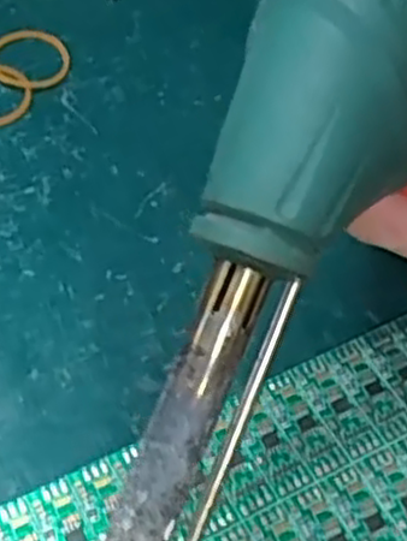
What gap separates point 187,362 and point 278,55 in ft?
0.209

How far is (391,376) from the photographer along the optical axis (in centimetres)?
25.6

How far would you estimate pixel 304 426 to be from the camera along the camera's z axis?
24.4 cm

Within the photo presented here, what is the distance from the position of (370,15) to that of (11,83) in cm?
18.5

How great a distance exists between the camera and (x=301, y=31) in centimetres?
16.8

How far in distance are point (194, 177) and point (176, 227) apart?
0.024 meters

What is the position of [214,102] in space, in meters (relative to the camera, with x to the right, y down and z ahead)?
(0.004, -0.063, 0.323)

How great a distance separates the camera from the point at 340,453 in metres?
0.240

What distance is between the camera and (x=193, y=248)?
279 millimetres

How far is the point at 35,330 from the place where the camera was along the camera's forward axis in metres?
0.255

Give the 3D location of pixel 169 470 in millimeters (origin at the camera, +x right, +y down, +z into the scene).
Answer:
(-7, 40, 172)

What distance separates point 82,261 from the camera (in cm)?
27.4

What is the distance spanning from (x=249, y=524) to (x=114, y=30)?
209 millimetres

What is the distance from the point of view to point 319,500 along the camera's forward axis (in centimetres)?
23.1

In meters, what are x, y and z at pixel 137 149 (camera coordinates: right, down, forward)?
(-0.024, -0.044, 0.307)

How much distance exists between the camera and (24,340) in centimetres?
25.3

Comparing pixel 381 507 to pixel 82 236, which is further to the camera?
pixel 82 236

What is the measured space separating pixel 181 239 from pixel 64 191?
4.4cm

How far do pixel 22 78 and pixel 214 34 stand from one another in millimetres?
81
